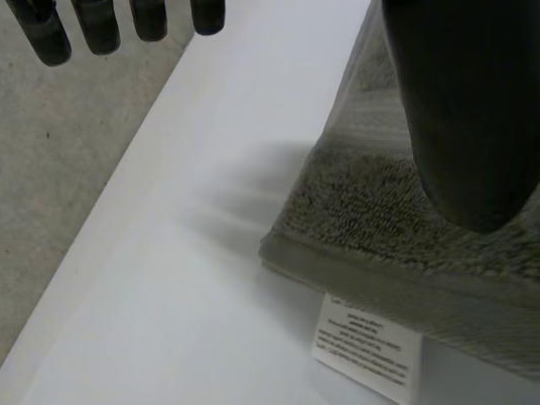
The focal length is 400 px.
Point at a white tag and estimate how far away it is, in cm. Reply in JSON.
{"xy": [368, 346], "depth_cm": 14.5}
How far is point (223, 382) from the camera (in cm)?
19.9
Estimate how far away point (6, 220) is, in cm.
50.5
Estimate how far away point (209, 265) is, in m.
0.26
